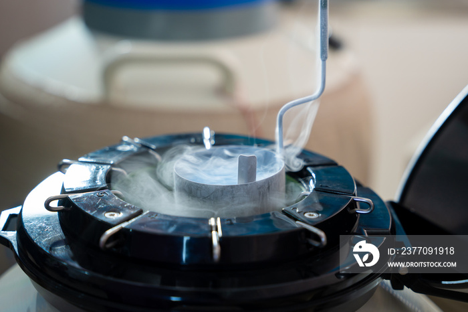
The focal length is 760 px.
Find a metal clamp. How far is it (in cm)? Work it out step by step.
Pixel: (66, 197)
Endpoints: (44, 205), (121, 192)
Span in the image = sqrt((121 - 44)**2 + (205 - 192)**2) = 78 px
Real span ~ 5.0 cm
Depth = focal length * real span / span in the image = 760 * 5.0 / 78 = 48.7 cm
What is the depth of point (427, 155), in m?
0.641
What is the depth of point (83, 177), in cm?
53.1
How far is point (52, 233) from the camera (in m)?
0.490
